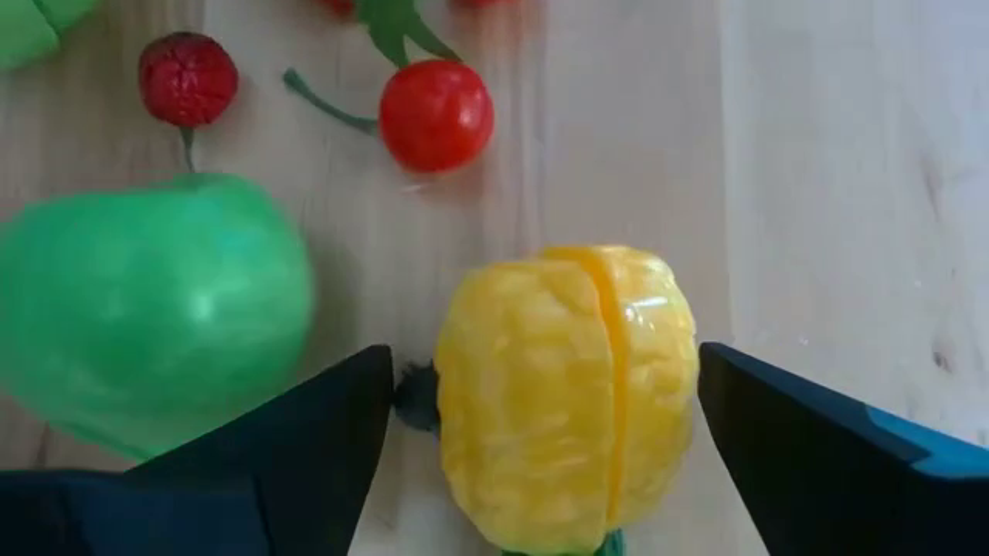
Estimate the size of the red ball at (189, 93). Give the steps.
Real size ~ 2.1 cm
Opposite edges: (189, 33), (189, 127)
Size in the image = 127 - 33 = 94 px
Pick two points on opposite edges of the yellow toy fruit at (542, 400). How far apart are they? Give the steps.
Real size ~ 4.5 cm
Opposite edges: (438, 400), (689, 400)
Size in the image = 689 - 438 = 251 px
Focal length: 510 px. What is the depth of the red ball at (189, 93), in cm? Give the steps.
Depth = focal length * real size / size in the image = 510 * 2.1 / 94 = 11.4 cm
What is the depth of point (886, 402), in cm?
12.5
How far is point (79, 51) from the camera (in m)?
0.12
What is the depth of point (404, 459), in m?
0.12
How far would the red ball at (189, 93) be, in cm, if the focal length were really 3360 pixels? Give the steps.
Depth = focal length * real size / size in the image = 3360 * 2.1 / 94 = 75.1 cm
